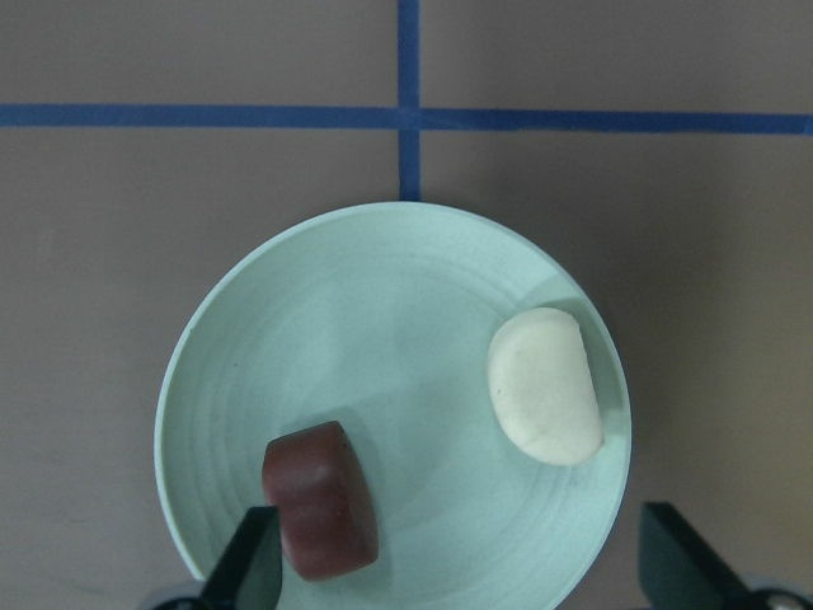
Query: If you edit the photo so the cream-white bun located at column 546, row 385 and the dark reddish-brown bun located at column 320, row 500 trade places, would the cream-white bun located at column 546, row 385 then be on the right or left of the dark reddish-brown bun located at column 320, row 500?
Result: left
Query: Imagine looking back at the camera from the far side of the scene. Would the cream-white bun located at column 546, row 385 be on your right or left compared to the dark reddish-brown bun located at column 320, row 500?
Result: left
